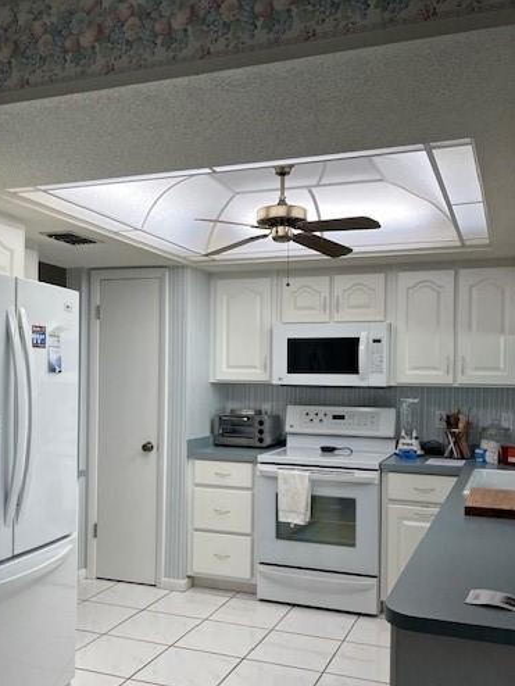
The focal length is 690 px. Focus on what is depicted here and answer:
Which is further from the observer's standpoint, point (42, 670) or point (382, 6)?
point (42, 670)

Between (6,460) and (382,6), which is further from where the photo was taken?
(6,460)

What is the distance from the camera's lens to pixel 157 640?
11.8 feet

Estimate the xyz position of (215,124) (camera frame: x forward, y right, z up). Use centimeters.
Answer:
(207, -12, 64)

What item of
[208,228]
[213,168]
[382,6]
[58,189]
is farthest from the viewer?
[208,228]

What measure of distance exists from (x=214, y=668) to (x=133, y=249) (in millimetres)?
2288

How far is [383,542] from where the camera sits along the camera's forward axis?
403 centimetres

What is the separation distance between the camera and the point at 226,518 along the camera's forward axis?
14.6 feet

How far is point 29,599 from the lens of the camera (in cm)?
271

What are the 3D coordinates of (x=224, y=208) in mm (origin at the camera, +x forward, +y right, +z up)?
(3810, -183, 731)

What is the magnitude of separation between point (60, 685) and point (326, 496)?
73.8 inches

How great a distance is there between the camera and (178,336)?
457 cm

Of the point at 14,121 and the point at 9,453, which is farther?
the point at 9,453

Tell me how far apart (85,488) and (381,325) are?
226 cm

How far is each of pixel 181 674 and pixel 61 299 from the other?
1827 mm

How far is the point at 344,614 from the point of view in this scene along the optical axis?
4047mm

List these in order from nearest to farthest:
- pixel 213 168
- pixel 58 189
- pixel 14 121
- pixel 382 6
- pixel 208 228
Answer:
pixel 382 6, pixel 14 121, pixel 213 168, pixel 58 189, pixel 208 228

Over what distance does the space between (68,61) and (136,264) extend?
2.67 meters

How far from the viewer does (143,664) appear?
3283mm

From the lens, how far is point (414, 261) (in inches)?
171

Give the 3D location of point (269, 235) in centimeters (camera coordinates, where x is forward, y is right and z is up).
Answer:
(314, 6, 48)

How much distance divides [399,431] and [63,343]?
2509mm

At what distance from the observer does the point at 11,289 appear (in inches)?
105
